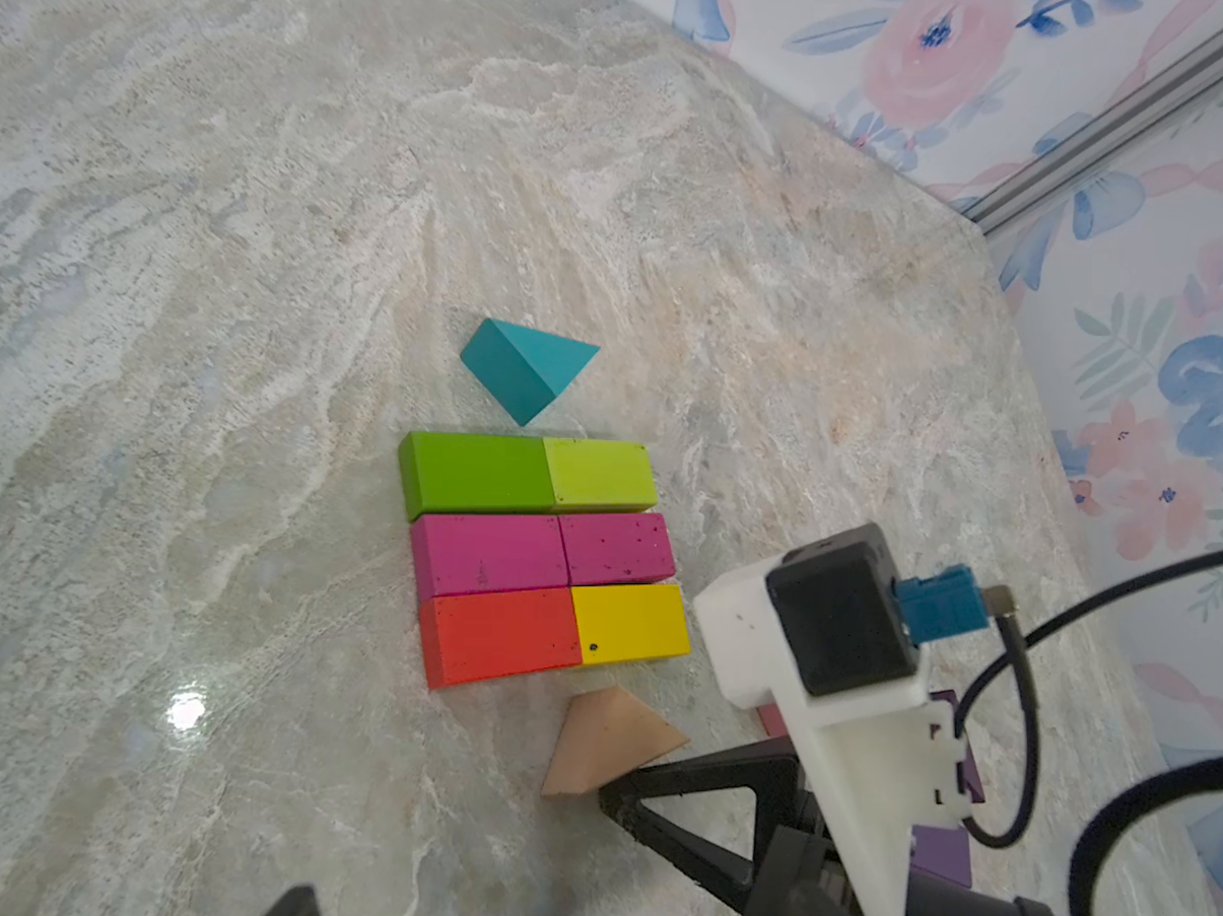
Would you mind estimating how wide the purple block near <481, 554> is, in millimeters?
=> 28
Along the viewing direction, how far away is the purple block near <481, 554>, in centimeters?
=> 25.8
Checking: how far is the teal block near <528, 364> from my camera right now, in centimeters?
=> 28.2
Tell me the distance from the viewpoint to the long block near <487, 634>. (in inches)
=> 9.8
